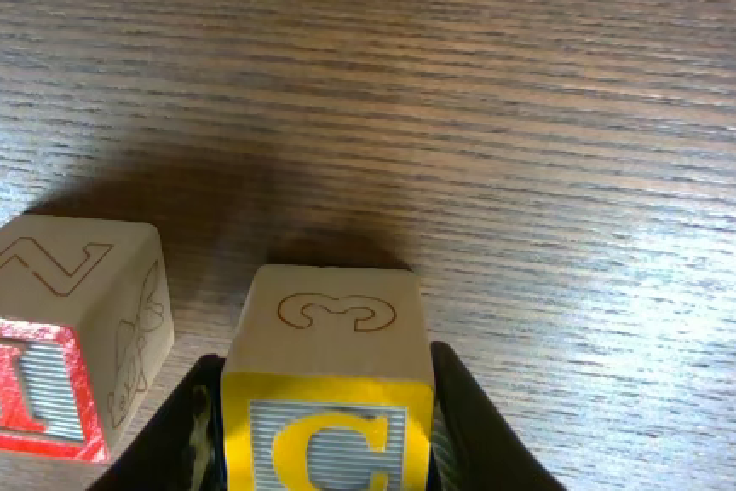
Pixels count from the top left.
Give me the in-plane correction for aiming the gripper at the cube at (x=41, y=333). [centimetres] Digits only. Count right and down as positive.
-3.9, -1.7

